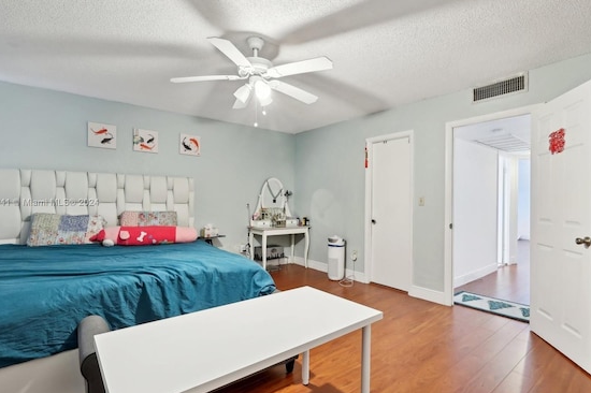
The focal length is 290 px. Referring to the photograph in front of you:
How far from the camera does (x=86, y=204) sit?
3.52 meters

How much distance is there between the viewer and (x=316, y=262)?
495 cm

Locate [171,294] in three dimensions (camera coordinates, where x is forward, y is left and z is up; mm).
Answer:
(1994, 837, -668)

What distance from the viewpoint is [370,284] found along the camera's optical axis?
13.4ft

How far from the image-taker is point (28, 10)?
202 cm

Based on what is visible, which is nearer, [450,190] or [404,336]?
[404,336]

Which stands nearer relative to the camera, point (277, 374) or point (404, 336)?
point (277, 374)

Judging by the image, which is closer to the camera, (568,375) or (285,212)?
(568,375)

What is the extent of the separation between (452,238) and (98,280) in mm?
3351

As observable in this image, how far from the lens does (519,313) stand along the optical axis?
2.97 m

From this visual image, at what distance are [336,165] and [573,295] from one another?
3196mm

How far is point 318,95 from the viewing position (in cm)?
346

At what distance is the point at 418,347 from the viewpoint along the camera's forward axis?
2337 mm

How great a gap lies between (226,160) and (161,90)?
4.97ft

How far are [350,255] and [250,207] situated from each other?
1.83m

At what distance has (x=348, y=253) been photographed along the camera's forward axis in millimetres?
4466

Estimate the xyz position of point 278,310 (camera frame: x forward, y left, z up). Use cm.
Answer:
(149, 8, -59)

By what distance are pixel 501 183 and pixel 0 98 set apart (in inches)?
277

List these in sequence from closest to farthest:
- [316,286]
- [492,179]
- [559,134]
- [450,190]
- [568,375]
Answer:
[568,375] < [559,134] < [450,190] < [316,286] < [492,179]

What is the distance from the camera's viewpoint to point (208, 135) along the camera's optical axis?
454cm

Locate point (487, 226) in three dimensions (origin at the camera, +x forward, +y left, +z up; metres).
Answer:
(4.54, -3.06, -0.47)

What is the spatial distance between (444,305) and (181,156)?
3.95 metres

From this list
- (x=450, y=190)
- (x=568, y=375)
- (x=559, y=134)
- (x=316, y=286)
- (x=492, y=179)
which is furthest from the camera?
(x=492, y=179)
